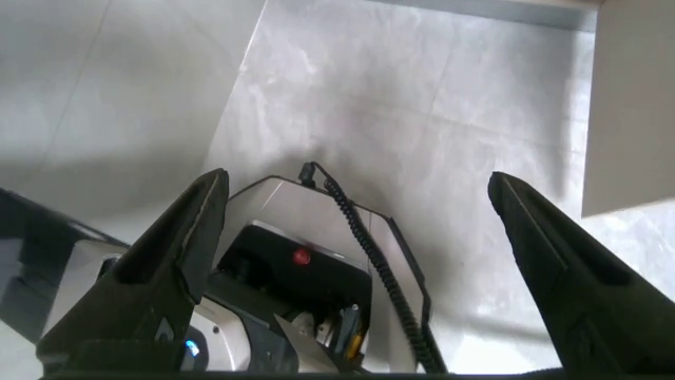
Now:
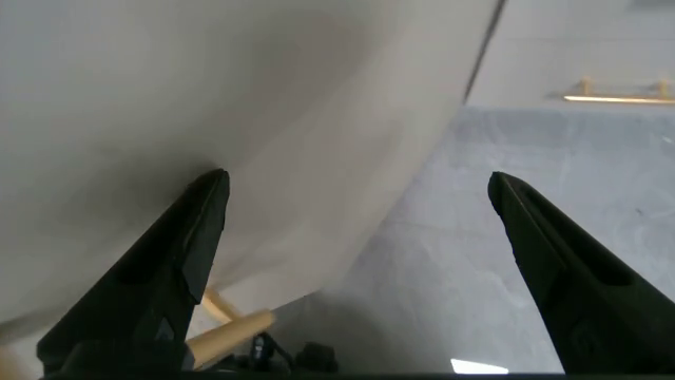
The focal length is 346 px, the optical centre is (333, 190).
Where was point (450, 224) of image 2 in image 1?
[549, 142]
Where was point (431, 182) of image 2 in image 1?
[537, 102]
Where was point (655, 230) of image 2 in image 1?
out of view
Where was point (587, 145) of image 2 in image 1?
out of view
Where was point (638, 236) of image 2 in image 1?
out of view
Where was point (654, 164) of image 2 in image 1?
out of view
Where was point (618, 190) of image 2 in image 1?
out of view
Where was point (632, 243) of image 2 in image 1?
out of view
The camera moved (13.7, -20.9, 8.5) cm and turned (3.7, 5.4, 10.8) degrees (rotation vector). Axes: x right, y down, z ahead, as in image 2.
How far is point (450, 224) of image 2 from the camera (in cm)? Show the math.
Match in image 1: (549, 142)
Lens distortion: small
With the camera's turn undone = (549, 142) rotated by (-3.7, -5.4, -10.8) degrees = (495, 132)
Shift in y = 132 − 224 = -92 px
Pixels from centre = 132 − 190 = -58 px
Depth = (focal length × move down − pixels from centre × move ahead) / shift = (346 × (-20.9) − (-58) × 8.5) / (-92) = (-7231.4 − (-493)) / (-92) = -6738.4 / (-92) = 73.2 cm
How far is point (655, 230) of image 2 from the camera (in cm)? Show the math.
Match in image 1: out of view, so can't triangulate
Depth ≈ 63.4 cm
